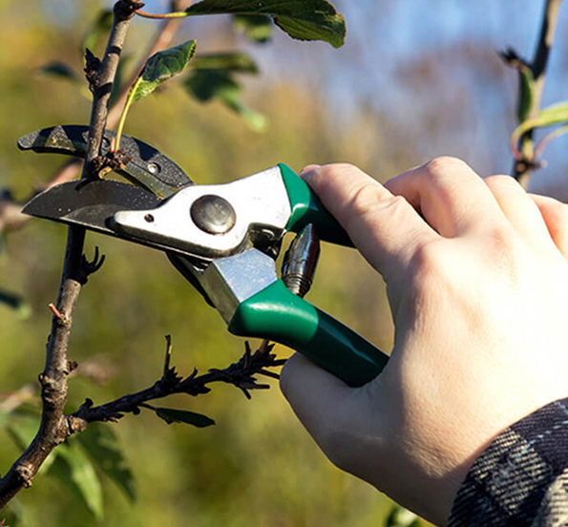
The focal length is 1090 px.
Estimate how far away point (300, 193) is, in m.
0.452
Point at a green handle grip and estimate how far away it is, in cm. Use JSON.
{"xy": [307, 333], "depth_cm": 40.7}
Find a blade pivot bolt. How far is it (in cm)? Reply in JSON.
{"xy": [213, 214], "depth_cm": 43.1}
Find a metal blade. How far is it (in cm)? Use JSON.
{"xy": [101, 210], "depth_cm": 39.8}
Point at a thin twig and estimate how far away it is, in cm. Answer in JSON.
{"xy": [180, 385], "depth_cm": 39.4}
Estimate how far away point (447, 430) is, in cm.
36.5
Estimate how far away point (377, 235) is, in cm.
40.6
